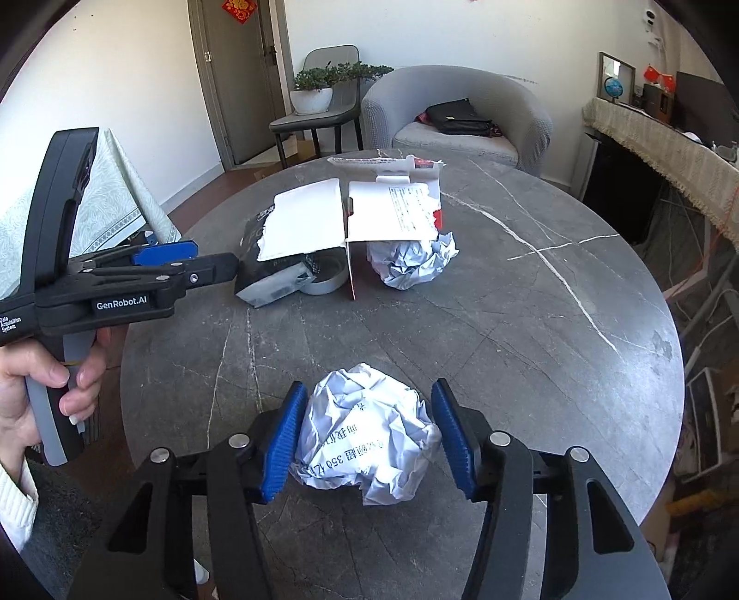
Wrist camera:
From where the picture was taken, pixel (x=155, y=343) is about 16.0 centimetres away.
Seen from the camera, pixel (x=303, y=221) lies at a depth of 15.9 centimetres.
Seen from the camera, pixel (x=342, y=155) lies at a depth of 35.4 centimetres.
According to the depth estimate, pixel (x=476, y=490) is 6.2 centimetres from the camera.
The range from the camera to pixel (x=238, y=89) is 166.4 centimetres.
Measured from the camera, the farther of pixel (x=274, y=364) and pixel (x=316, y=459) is pixel (x=274, y=364).
